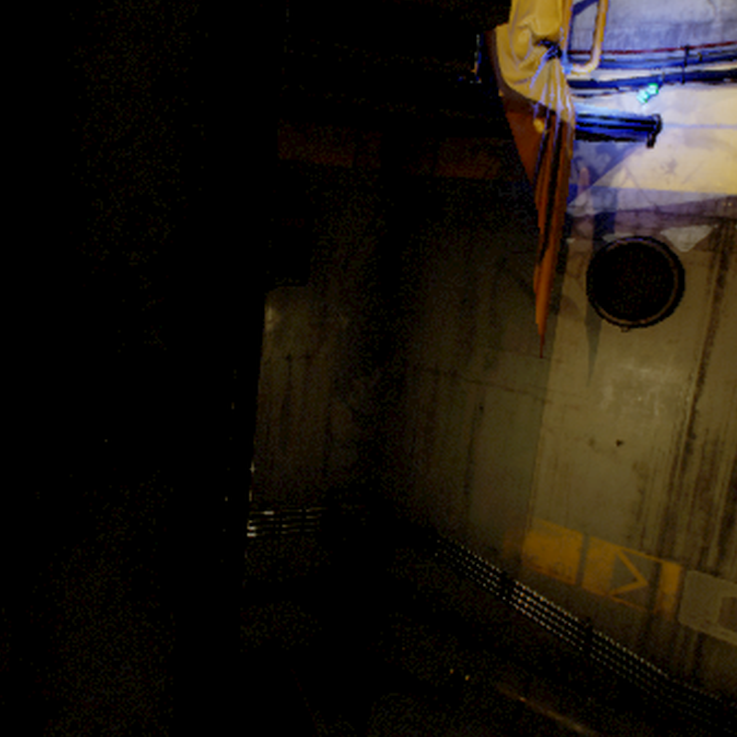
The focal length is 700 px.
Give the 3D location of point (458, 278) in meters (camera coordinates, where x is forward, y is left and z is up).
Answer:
(7.36, -0.94, 0.97)

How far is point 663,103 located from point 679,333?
2012 mm

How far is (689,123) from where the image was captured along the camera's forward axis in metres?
6.00

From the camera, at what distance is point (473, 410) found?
24.5ft

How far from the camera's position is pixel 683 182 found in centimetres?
610

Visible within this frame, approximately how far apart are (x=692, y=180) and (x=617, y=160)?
659 millimetres

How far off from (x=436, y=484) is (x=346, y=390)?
56.6 inches

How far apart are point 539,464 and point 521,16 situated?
4155 millimetres

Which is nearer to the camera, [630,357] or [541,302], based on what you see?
[541,302]

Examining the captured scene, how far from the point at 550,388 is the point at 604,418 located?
583 mm

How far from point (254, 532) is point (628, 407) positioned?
4.14 m

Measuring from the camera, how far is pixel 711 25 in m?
5.81

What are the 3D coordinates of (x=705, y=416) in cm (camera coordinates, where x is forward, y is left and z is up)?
(627, -295, -40)

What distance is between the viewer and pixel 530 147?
18.5 feet

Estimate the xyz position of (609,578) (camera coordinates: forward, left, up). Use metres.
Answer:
(6.94, -2.31, -2.00)

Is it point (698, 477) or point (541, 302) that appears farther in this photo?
point (698, 477)

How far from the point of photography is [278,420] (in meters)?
7.69

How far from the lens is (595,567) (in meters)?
7.00

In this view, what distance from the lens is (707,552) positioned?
643cm

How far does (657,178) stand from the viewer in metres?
6.20
